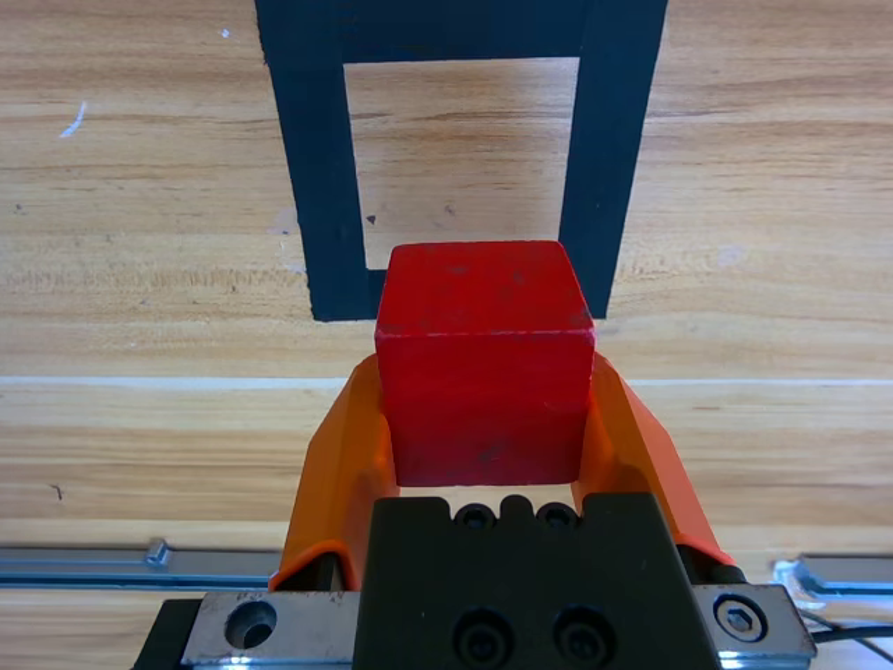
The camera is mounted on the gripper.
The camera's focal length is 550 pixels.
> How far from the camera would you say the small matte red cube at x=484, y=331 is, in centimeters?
9.7 cm
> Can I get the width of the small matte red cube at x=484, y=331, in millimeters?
39 mm
